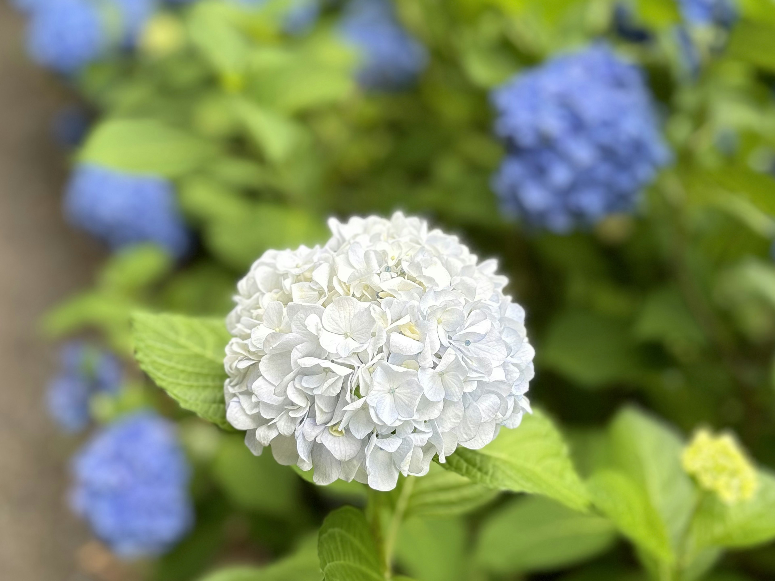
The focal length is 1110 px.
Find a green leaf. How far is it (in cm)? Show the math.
Position in the image: (525, 463)
Edges: (447, 457), (577, 474)
Size in the image = sqrt((577 - 447)^2 + (474 - 457)^2) = 131 px
Physical size: about 6.9 cm
Depth = focal length * physical size / size in the image = 1110 * 6.9 / 131 = 58.5 cm
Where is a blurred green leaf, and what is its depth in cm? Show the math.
Position in the image: (654, 468)
Edges: (624, 409), (685, 530)
Size in the image = sqrt((685 - 624)^2 + (530 - 409)^2) = 136 px
Physical size: about 9.2 cm
Depth = focal length * physical size / size in the image = 1110 * 9.2 / 136 = 75.1 cm
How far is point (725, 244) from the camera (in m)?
0.95
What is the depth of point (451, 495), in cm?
63.6
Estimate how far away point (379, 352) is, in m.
0.52
